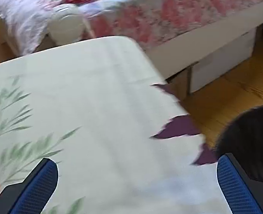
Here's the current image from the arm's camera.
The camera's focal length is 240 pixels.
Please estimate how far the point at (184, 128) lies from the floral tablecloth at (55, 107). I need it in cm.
13.8
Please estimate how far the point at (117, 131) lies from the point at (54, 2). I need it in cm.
49.4
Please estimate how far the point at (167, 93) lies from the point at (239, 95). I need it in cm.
107.8
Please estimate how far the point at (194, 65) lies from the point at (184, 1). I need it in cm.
38.4
